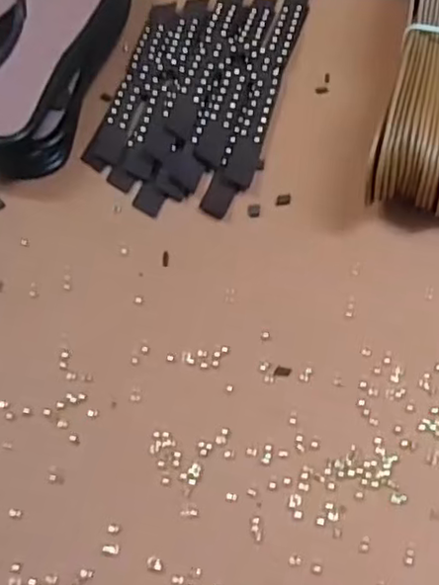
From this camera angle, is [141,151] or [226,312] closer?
[226,312]

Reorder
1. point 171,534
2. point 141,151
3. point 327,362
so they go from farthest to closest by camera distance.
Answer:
point 141,151 → point 327,362 → point 171,534

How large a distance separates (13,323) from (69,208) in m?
0.09

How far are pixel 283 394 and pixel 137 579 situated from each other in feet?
0.37

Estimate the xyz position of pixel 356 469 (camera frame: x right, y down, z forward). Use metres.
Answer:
(0.069, 0.088, 0.333)

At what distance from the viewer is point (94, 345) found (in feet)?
1.23

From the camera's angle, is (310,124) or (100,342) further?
(310,124)

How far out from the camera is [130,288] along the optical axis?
1.287 feet

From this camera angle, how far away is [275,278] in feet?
1.28

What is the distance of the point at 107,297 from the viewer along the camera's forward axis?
0.39 meters

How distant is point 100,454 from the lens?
1.144 ft

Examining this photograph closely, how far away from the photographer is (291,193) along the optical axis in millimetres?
421

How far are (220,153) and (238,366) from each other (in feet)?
0.49

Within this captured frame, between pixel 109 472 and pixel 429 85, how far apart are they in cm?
29.0

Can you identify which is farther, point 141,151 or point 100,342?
point 141,151

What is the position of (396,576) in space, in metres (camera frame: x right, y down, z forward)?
(0.082, 0.129, 0.307)

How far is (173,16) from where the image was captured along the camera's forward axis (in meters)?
0.51

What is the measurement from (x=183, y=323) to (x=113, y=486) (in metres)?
0.09

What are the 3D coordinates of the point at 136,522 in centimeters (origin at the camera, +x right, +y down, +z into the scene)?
(-3.9, 11.0, 33.1)

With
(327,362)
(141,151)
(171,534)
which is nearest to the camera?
(171,534)

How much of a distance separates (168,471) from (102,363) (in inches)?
2.82

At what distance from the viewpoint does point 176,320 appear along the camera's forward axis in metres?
0.38

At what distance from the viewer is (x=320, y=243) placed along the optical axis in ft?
1.32
